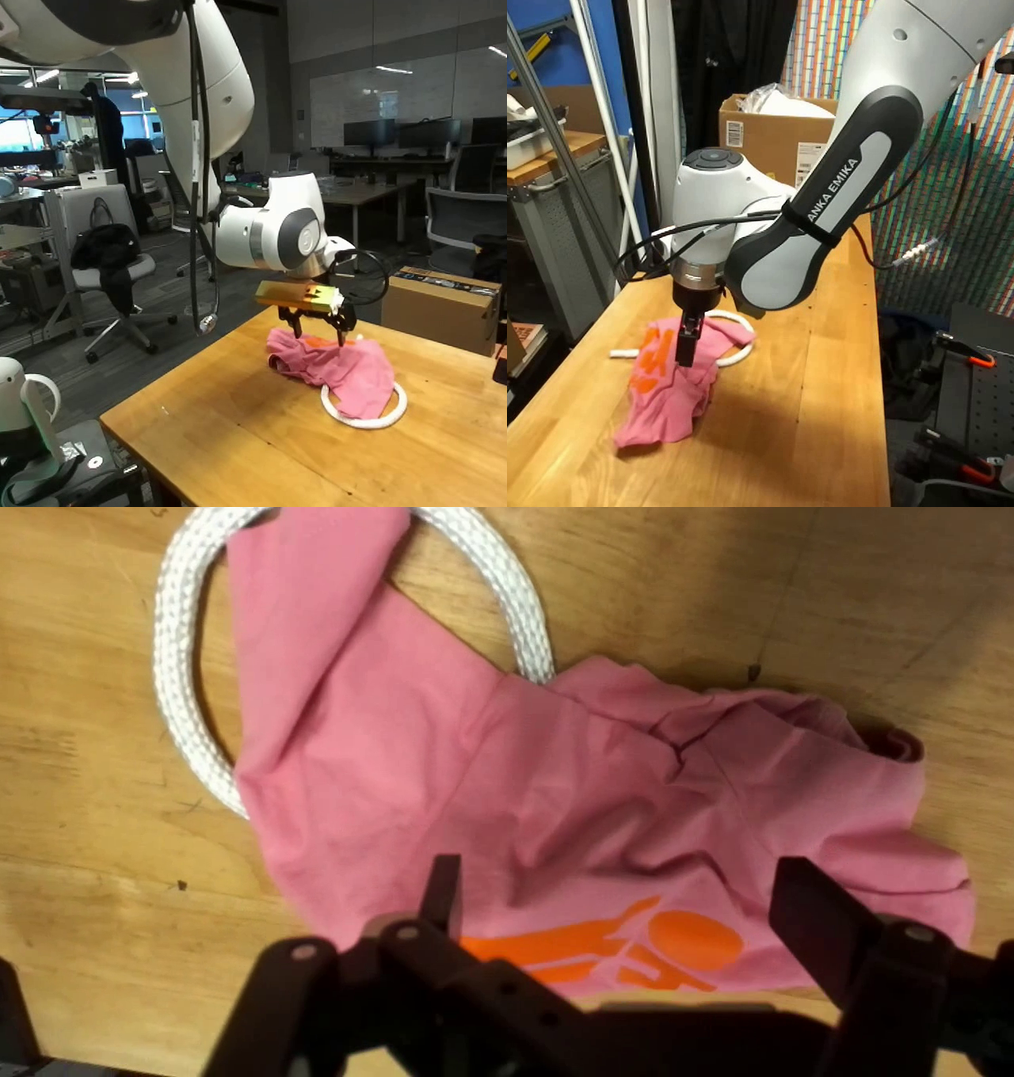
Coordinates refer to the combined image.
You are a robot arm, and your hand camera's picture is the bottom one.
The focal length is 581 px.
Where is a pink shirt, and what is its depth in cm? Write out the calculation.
Location: (507, 777)
Edge pixels: (241, 702), (932, 841)
Size in the image = √((932 - 241)² + (841 - 702)²) = 705 px
Physical size ≈ 27.2 cm
Distance = focal length · physical size / size in the image = 581 · 27.2 / 705 = 22.4 cm
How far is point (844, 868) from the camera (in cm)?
22.1
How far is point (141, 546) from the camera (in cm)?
20.8
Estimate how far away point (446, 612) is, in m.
0.21
